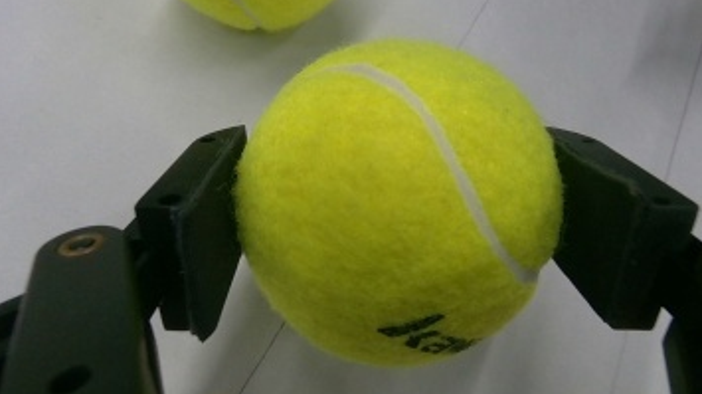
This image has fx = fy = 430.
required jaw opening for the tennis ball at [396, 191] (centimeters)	6.2
